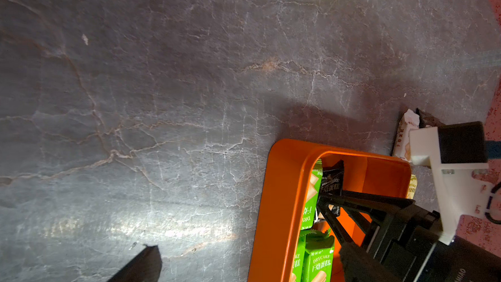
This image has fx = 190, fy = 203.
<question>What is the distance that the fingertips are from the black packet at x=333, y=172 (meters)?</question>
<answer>0.162</answer>
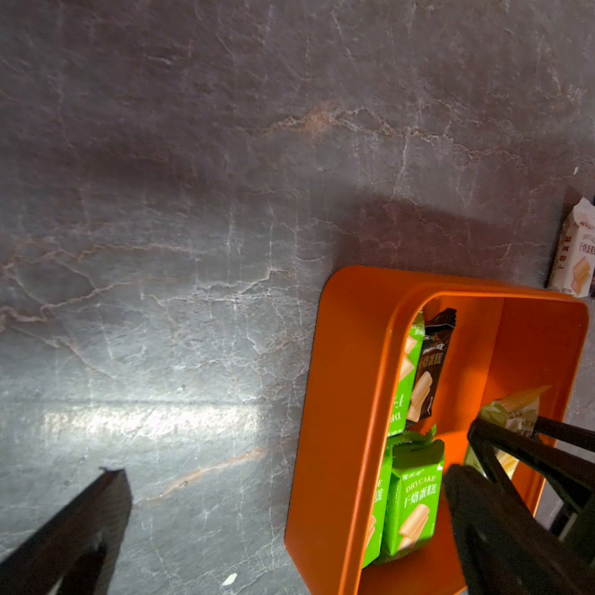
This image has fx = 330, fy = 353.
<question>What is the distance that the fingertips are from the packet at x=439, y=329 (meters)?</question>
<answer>0.151</answer>
